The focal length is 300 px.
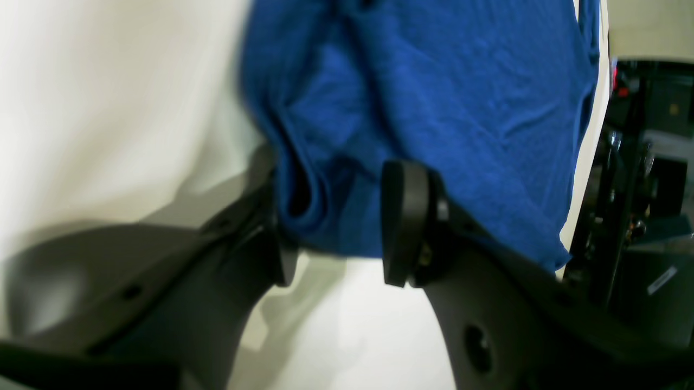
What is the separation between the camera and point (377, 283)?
16.1cm

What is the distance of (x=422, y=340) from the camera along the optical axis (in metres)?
0.20

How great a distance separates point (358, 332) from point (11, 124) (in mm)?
151

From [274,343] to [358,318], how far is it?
4.9cm

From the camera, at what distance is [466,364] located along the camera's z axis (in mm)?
77

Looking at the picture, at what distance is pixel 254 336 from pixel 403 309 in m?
0.10

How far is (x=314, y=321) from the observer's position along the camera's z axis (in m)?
0.13

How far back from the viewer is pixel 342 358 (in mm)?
151

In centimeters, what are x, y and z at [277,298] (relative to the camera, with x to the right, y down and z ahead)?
(-3.0, 4.0, 11.8)

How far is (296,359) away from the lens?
0.13 meters

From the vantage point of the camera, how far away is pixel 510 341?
0.206ft

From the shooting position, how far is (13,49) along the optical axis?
6.7cm

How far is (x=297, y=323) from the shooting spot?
0.416ft

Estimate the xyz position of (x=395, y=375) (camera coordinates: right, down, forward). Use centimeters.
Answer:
(2.7, 11.3, 18.7)

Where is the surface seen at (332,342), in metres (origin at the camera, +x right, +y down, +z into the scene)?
(-0.010, 0.070, 0.144)
